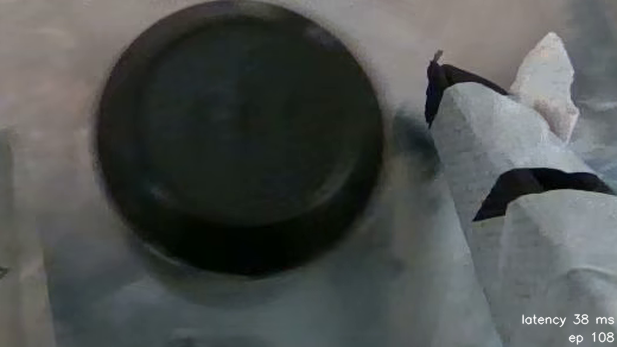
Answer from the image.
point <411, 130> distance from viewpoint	14 centimetres
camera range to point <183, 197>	12 centimetres
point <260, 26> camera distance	13 centimetres
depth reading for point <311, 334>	13 centimetres
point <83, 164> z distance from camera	13 centimetres
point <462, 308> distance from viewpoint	13 centimetres
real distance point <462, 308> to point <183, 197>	5 centimetres
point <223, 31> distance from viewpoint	13 centimetres
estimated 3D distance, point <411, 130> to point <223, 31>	4 centimetres
